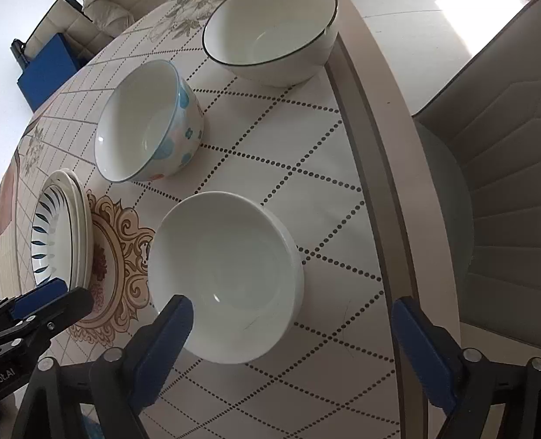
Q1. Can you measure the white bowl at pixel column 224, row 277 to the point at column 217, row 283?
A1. 0.008 m

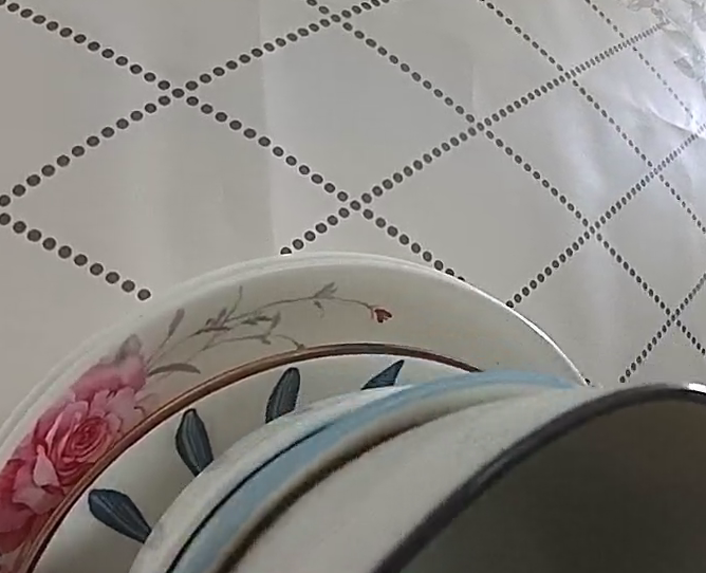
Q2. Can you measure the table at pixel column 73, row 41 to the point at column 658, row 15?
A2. 0.286 m

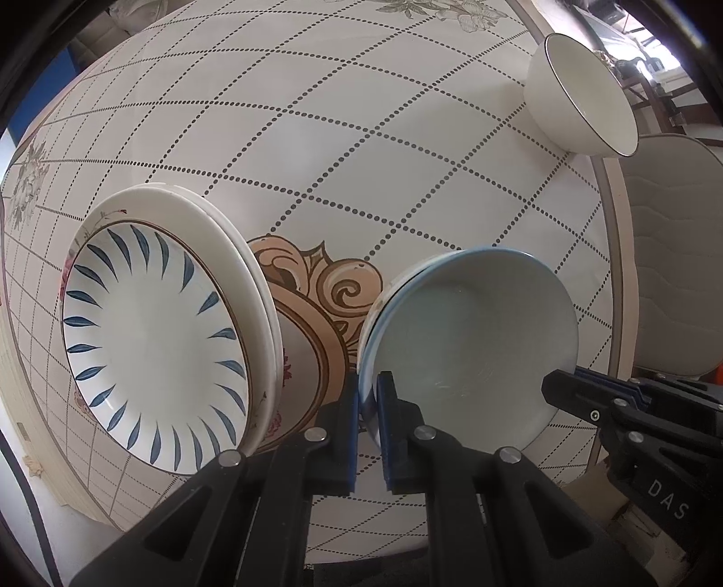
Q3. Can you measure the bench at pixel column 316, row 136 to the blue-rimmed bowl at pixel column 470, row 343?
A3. 0.158 m

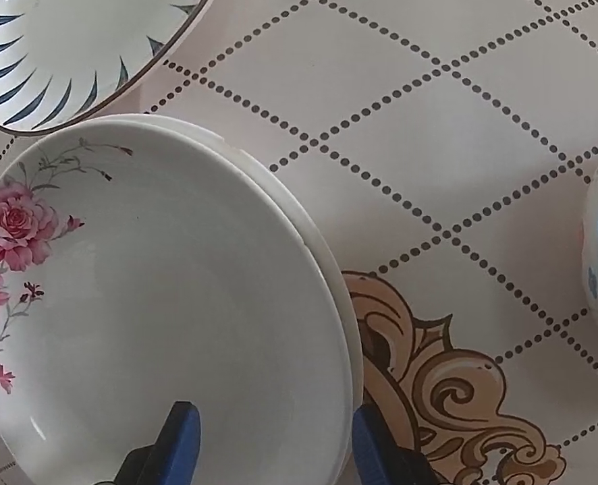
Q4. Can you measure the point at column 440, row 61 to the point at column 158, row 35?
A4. 0.124 m

